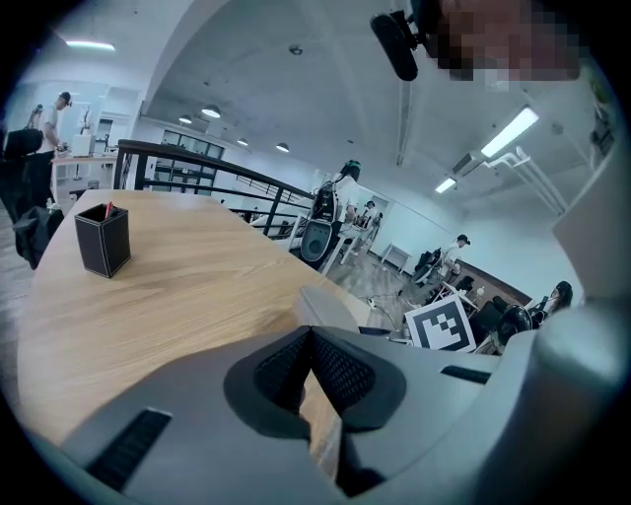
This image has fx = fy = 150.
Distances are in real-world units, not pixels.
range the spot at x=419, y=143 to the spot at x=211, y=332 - 4.79 m
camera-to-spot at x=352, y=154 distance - 4.74 m
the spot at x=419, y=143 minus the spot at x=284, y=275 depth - 2.30 m
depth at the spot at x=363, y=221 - 4.07 m
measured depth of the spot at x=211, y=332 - 0.21 m
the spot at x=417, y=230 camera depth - 4.50 m
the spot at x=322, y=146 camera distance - 4.86 m
